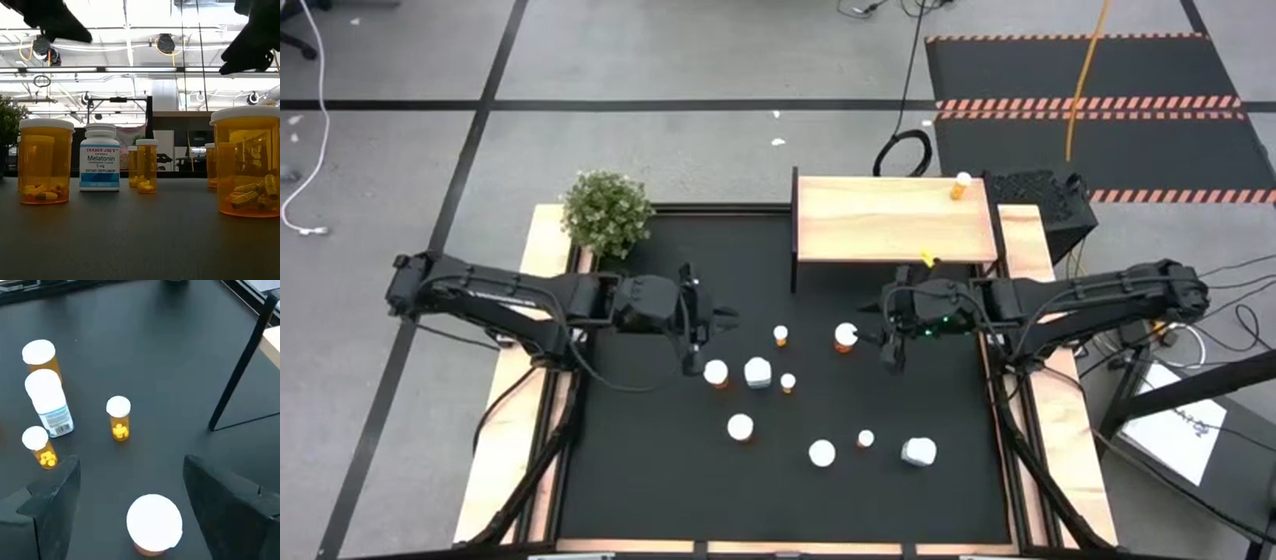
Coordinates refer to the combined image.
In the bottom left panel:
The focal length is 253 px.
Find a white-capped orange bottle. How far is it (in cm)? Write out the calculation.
Pixel: (153, 523)
Endpoints: (130, 535), (179, 511)
Size in the image = √((179 - 130)² + (535 - 511)²) = 55 px
Actual size ≈ 4.5 cm
Depth = focal length × actual size / size in the image = 253 × 4.5 / 55 = 20.7 cm
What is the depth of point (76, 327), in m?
0.484
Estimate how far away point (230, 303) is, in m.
0.490
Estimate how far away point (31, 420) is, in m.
0.363
